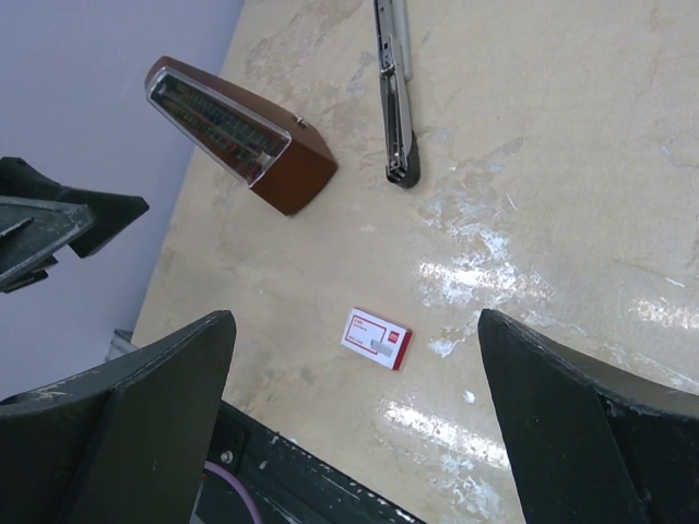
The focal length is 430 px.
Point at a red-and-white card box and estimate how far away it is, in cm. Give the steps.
Location: (382, 341)
Endpoints: (367, 357), (383, 319)
Span in pixels = sqrt((383 - 367)^2 + (357 - 319)^2) = 41 px
Real span: about 3.9 cm
Distance = focal length * real span / span in pixels = 430 * 3.9 / 41 = 40.9 cm
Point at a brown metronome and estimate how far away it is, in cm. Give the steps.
Location: (275, 152)
Endpoints: (159, 59), (321, 189)
Span in pixels = sqrt((321 - 159)^2 + (189 - 59)^2) = 208 px
Real span: about 20.7 cm
Distance = focal length * real span / span in pixels = 430 * 20.7 / 208 = 42.8 cm
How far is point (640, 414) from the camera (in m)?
0.06
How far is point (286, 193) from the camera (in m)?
0.50
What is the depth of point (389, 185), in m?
0.46
